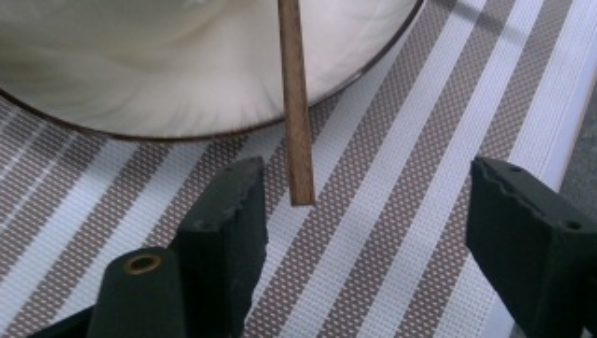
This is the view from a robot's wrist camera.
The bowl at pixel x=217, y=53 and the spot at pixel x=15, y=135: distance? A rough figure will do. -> 8 centimeters
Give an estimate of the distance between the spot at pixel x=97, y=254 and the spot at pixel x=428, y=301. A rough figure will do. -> 11 centimeters
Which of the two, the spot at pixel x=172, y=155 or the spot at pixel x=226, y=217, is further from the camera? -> The spot at pixel x=172, y=155
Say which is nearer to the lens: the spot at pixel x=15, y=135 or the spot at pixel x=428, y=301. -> The spot at pixel x=428, y=301
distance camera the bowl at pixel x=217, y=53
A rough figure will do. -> 16 centimeters
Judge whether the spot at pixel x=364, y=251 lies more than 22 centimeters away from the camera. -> No
